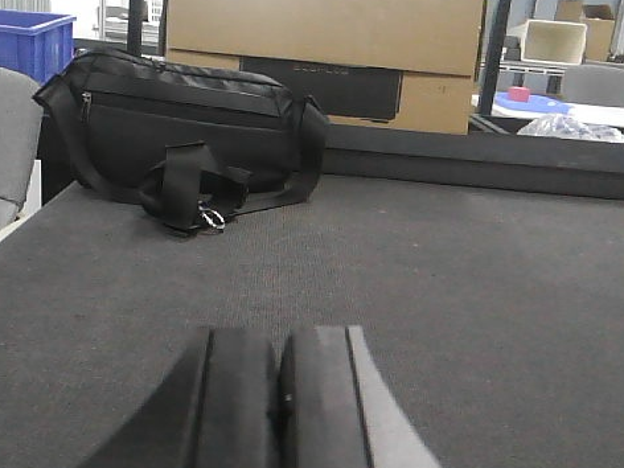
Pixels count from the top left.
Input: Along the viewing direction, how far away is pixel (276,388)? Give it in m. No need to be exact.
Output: About 0.09 metres
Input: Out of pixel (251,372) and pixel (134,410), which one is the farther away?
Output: Pixel (134,410)
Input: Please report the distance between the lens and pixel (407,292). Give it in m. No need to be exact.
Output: About 0.59 metres
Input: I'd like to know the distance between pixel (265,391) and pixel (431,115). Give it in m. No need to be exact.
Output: About 0.91 metres
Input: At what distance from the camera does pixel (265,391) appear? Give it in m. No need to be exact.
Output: About 0.09 metres
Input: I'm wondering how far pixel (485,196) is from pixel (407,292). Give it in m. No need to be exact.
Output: About 0.39 metres
